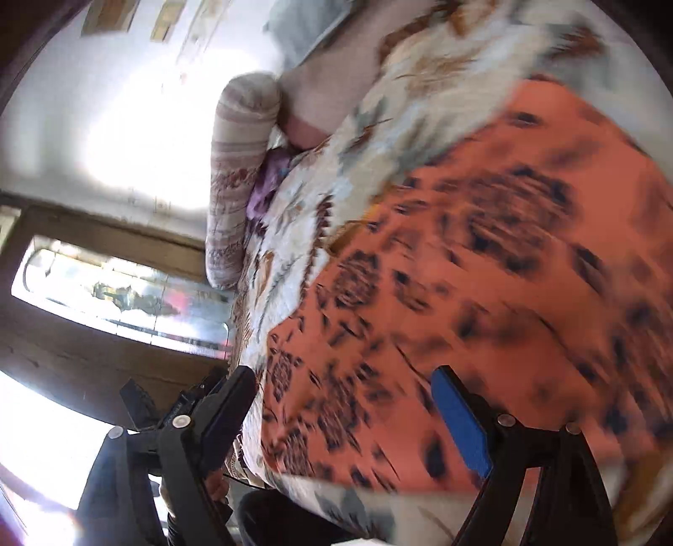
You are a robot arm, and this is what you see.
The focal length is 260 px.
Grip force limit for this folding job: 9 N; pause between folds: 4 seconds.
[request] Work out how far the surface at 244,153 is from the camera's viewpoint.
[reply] Maybe 50.9 cm.
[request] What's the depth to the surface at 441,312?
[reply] 14.3 cm from the camera.
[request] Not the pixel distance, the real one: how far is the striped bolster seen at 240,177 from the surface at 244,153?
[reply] My estimate is 6.9 cm.
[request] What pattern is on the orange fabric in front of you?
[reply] It has a dark floral pattern of flowers and leaves.
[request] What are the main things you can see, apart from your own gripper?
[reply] Orange cloth, patterned bedding, a bolster, a window and a wall
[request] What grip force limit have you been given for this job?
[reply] 9 N
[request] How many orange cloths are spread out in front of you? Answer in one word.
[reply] One
